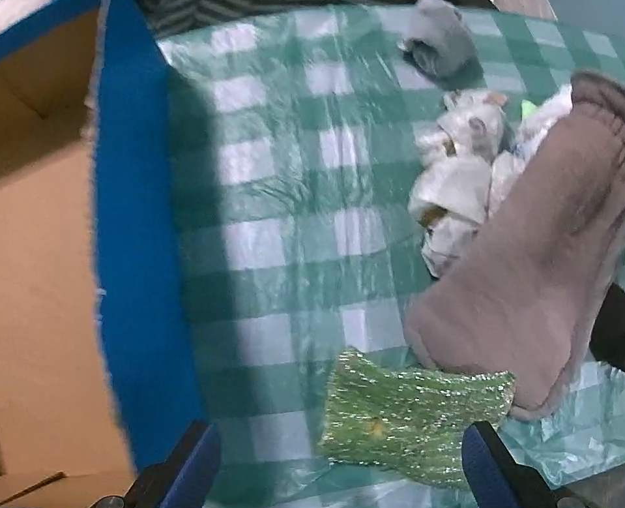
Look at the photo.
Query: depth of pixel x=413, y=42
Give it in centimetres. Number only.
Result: 25.4
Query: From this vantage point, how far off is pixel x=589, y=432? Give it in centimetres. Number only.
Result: 20.8
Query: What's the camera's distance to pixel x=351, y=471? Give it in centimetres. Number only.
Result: 21.5
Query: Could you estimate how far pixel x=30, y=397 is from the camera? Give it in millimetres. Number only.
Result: 234
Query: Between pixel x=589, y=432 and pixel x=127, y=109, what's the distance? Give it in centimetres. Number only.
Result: 35.5
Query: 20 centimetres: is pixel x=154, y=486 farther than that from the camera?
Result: no
